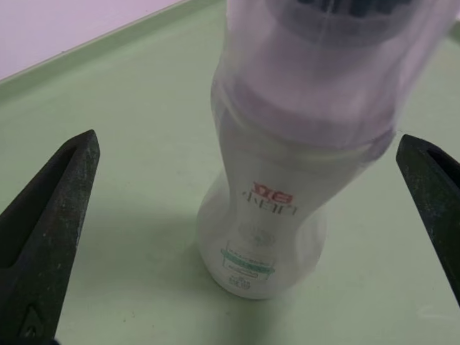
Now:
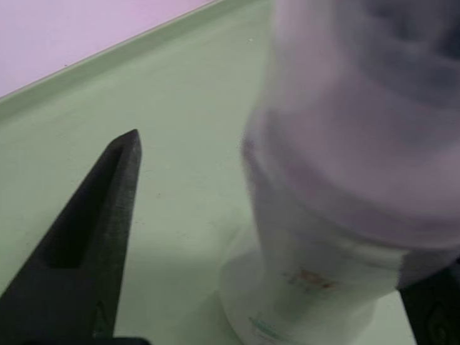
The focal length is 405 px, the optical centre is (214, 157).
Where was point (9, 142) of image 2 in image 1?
[12, 117]
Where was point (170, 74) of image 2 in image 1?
[157, 59]
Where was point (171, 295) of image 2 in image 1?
[154, 244]
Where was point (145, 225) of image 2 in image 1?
[132, 187]
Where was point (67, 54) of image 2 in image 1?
[64, 42]
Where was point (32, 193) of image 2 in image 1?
[34, 160]
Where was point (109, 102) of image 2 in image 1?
[101, 83]
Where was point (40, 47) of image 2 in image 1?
[39, 36]
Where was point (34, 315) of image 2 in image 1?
on the gripper
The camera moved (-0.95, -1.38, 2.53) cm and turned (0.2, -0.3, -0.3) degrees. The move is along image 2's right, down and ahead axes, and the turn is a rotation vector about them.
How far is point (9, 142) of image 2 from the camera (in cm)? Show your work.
Match in image 1: (12, 117)
Lens distortion: small
Without the rotation = (12, 117) rotated by (-0.2, 0.3, 0.3) degrees = (15, 117)
Shift in y = 117 - 142 = -25 px
Pixels from centre = 117 - 157 = -40 px
Depth = (focal length * move down - pixels from centre * move ahead) / shift = (405 * (-1.38) - (-40) * 2.53) / (-25) = (-558.9 - (-101.2)) / (-25) = -457.7 / (-25) = 18.3 cm
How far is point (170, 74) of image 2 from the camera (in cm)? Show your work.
Match in image 1: (157, 59)
Lens distortion: small
Without the rotation = (157, 59) rotated by (-0.2, 0.3, 0.3) degrees = (160, 60)
Shift in y = 60 - 74 = -14 px
Pixels from centre = 60 - 157 = -97 px
Depth = (focal length * move down - pixels from centre * move ahead) / shift = (405 * (-1.38) - (-97) * 2.53) / (-14) = (-558.9 - (-245.41)) / (-14) = -313.49 / (-14) = 22.4 cm
